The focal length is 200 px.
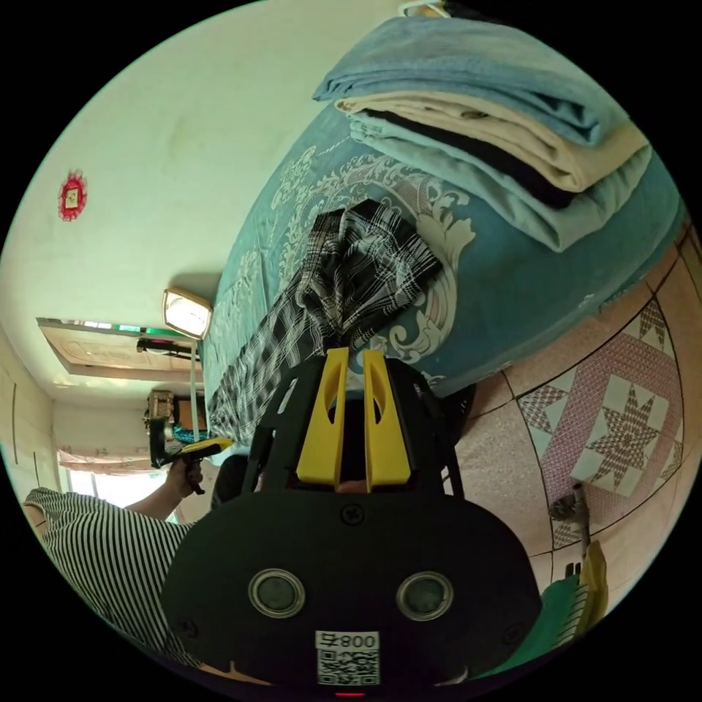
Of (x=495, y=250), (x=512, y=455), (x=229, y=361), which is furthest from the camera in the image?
(x=229, y=361)

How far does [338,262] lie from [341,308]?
0.054 meters

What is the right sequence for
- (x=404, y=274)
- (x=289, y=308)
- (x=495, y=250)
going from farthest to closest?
1. (x=289, y=308)
2. (x=404, y=274)
3. (x=495, y=250)

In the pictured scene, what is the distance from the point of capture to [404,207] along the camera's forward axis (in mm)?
171

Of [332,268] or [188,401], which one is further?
[188,401]

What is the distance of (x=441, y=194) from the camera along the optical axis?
13.8 centimetres

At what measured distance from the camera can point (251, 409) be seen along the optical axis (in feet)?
1.344

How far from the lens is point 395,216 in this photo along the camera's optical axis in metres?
0.157

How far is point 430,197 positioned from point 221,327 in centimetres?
89.7

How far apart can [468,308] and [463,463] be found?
0.618 m

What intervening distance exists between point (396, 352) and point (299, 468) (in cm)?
13.6

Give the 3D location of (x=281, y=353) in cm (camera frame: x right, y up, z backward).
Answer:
(-10.3, 0.6, -30.6)

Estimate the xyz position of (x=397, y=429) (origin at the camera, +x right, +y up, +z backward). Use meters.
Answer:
(0.018, -0.027, -0.073)

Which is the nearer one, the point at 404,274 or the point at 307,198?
the point at 404,274

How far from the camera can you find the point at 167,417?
175.0 cm

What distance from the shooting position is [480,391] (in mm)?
526

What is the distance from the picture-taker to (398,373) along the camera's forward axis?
0.097m

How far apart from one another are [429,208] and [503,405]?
558 mm

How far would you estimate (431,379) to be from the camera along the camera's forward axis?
186mm

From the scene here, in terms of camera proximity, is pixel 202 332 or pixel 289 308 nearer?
pixel 289 308

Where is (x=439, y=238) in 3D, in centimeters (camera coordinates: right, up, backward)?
(7.5, 9.8, -14.3)

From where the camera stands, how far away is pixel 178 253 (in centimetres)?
72.4

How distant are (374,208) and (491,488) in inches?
29.42
